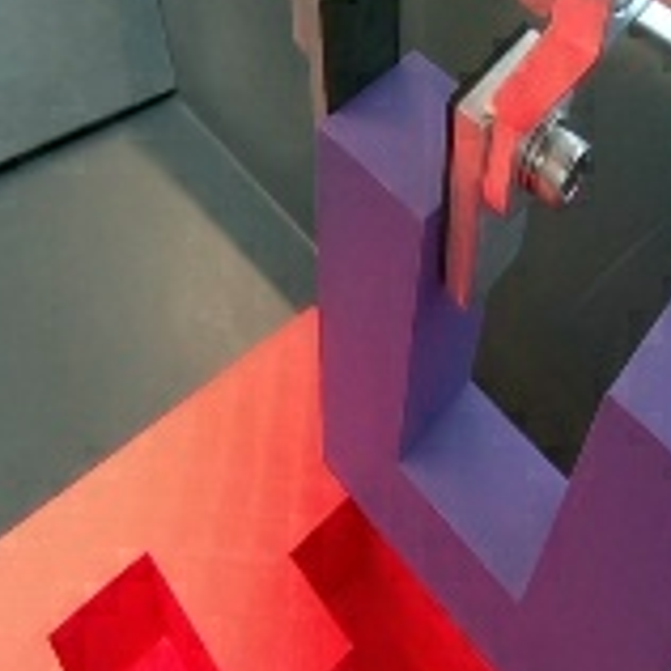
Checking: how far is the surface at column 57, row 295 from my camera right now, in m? 0.35
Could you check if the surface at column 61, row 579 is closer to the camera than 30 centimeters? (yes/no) yes
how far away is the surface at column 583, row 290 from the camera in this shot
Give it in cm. 27
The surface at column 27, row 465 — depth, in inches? 12
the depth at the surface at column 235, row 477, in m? 0.23
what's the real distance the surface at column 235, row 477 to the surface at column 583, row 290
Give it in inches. 6
